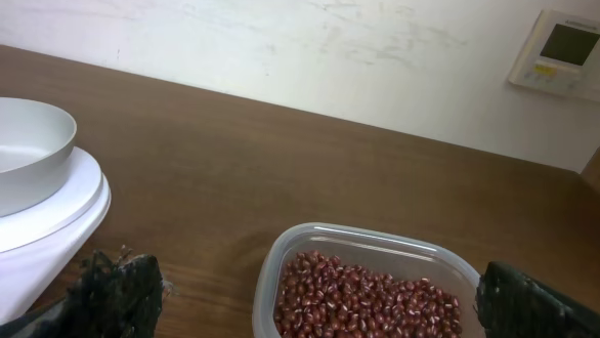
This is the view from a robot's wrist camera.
required lateral move for the bowl near [37, 126]: left
tool tip to the bowl near [37, 126] along axis (inches): 8
